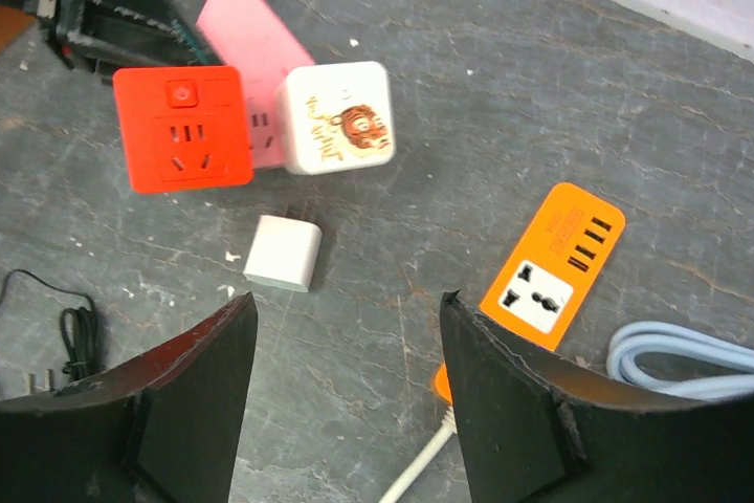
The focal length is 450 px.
Is the white plug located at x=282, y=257 positioned on the right of my jaws?
no
Looking from the red cube socket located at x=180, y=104 in the image, is the white plug up or down?
down
Which way, right or left, should the red cube socket be shifted to be centred horizontally in the image?
right
